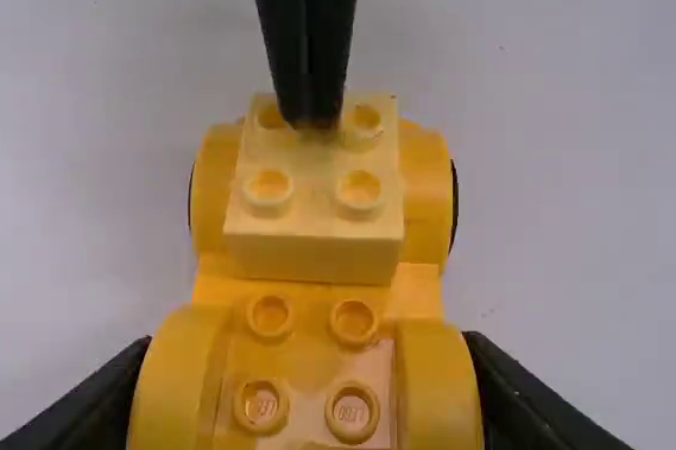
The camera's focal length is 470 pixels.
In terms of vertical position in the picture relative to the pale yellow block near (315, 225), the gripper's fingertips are further down.
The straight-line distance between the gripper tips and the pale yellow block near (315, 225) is 0.030 m.
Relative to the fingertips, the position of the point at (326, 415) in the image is lower.
